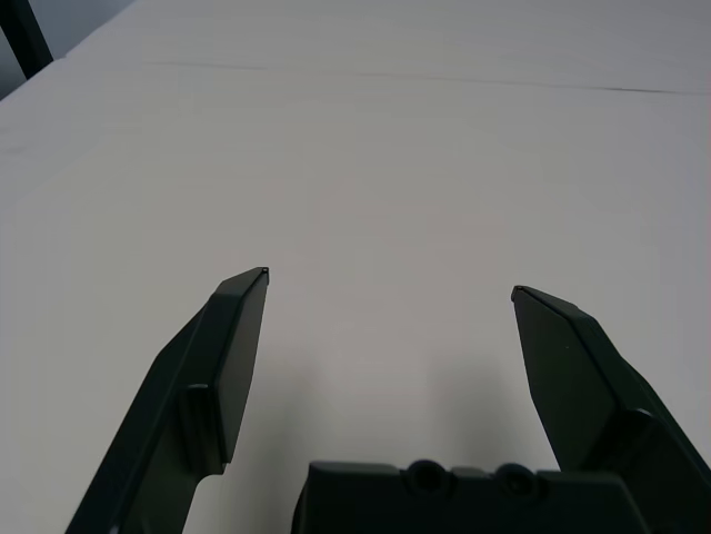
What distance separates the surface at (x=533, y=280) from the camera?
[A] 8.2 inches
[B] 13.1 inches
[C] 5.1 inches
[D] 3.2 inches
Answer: [A]
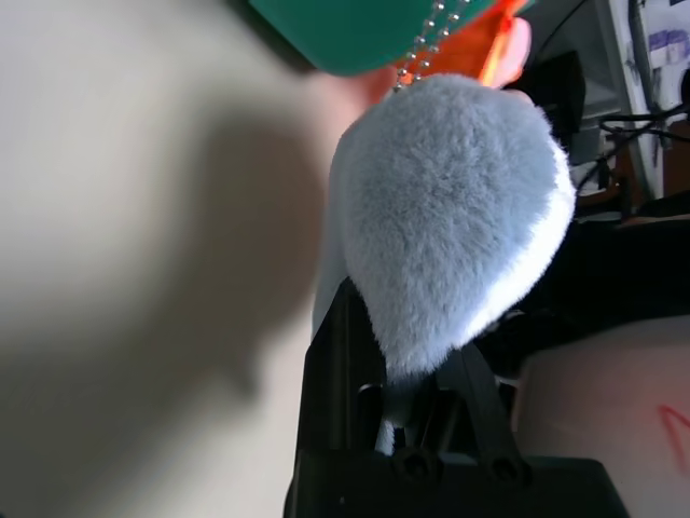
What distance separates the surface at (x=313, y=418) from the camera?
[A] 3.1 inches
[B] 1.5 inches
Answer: [A]
